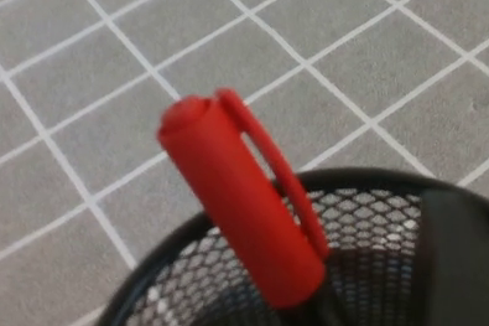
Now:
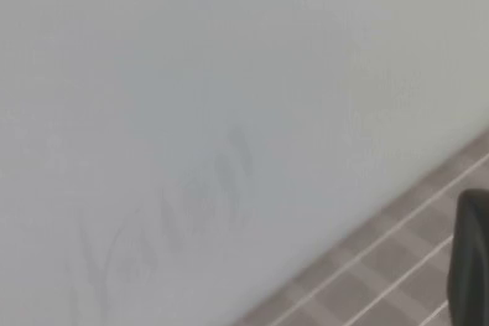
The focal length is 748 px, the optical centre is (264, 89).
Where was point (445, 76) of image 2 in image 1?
out of view
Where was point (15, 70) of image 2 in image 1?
out of view
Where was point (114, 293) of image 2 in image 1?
out of view
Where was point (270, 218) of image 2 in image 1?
out of view
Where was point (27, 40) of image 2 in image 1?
out of view
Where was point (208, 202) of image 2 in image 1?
out of view
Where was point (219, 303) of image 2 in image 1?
out of view
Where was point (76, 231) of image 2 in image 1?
out of view
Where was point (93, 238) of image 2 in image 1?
out of view
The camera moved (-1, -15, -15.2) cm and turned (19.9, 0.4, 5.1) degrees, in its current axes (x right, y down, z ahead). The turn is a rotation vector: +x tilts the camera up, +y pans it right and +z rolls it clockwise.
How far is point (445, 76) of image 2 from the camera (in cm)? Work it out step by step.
In image 1: out of view, so can't triangulate
Depth: about 62.5 cm
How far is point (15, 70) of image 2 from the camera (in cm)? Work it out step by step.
In image 1: out of view, so can't triangulate
Depth: about 38.8 cm
